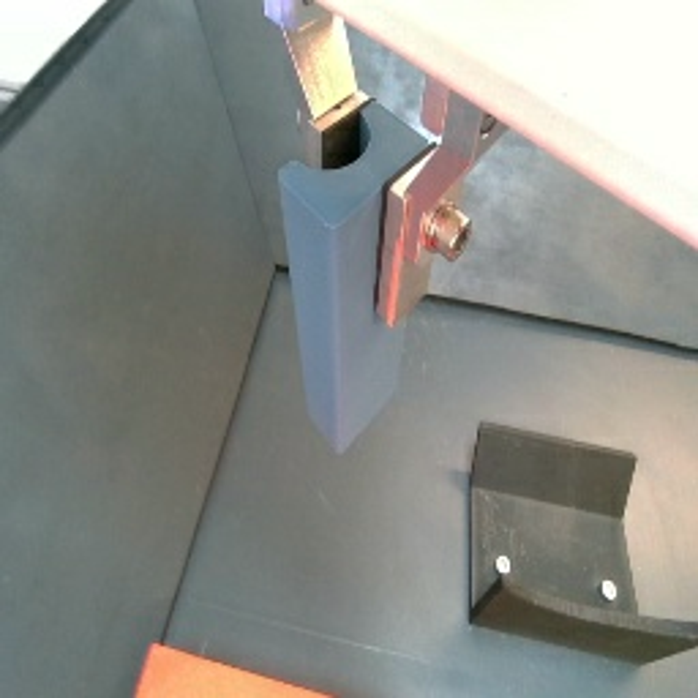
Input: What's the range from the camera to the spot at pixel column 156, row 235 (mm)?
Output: The spot at pixel column 156, row 235 sits about 343 millimeters away.
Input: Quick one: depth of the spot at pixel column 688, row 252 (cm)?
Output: I'd say 39.6 centimeters.
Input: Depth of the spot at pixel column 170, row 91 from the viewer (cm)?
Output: 38.0 centimeters, roughly.
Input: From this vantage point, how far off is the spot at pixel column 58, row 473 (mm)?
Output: Close to 259 millimeters.
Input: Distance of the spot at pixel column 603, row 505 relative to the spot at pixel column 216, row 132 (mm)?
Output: My estimate is 421 millimeters.
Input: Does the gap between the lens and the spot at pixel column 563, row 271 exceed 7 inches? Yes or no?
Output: Yes
